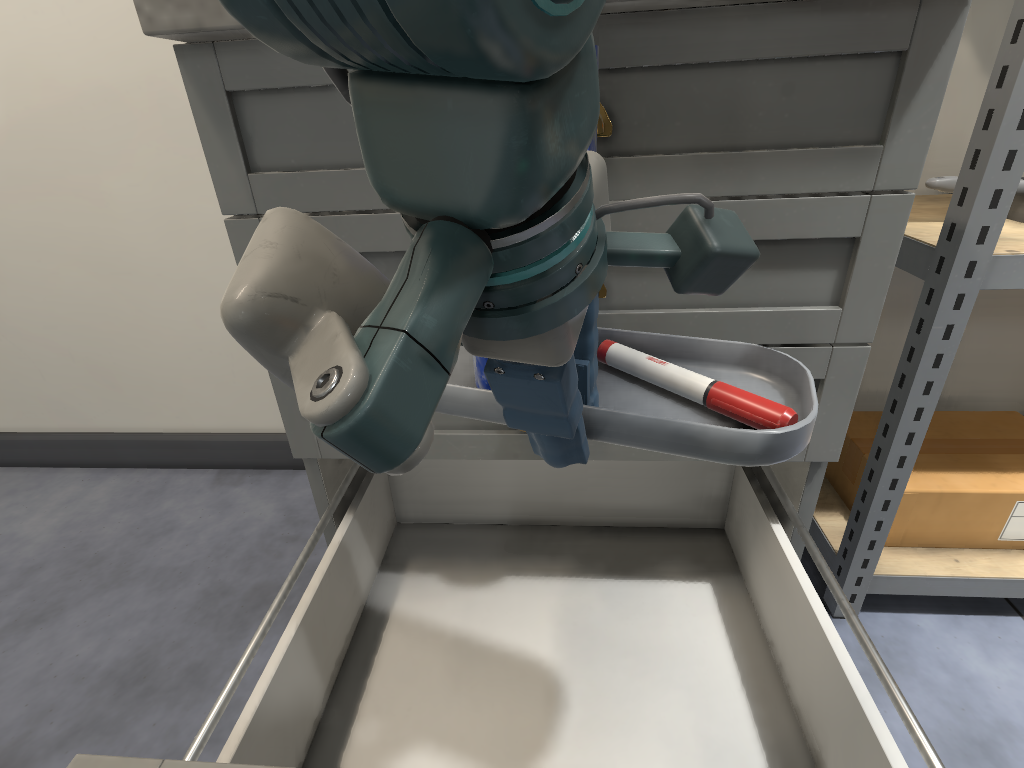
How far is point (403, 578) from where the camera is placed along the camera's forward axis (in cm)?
75.1

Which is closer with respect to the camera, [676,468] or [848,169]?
[848,169]

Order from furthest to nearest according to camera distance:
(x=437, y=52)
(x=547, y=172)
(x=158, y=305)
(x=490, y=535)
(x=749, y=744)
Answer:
(x=158, y=305)
(x=490, y=535)
(x=749, y=744)
(x=547, y=172)
(x=437, y=52)

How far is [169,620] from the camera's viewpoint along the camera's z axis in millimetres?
931

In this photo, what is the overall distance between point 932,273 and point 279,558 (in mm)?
1152

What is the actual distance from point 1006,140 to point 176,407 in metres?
1.53

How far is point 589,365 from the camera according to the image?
0.29m

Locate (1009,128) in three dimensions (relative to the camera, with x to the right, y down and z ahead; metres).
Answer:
(0.499, -0.256, 0.531)

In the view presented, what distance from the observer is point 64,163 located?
101.9cm

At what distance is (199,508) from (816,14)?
1.35m

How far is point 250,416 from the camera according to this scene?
1264 millimetres

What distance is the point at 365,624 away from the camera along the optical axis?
0.69m

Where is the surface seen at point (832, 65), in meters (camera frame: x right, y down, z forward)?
(0.243, -0.241, 0.401)

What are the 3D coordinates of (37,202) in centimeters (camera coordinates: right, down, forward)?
(-95.0, -36.3, 106.0)

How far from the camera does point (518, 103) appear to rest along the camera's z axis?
123mm

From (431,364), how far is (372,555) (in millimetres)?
684

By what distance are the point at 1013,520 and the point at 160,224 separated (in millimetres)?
1593

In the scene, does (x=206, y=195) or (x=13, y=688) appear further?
(x=206, y=195)

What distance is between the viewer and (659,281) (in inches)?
19.23

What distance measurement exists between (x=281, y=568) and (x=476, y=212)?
3.494 feet

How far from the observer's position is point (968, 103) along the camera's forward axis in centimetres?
85.8

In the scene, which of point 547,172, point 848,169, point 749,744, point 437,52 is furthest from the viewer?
point 749,744

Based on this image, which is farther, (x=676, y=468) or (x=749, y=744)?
(x=676, y=468)
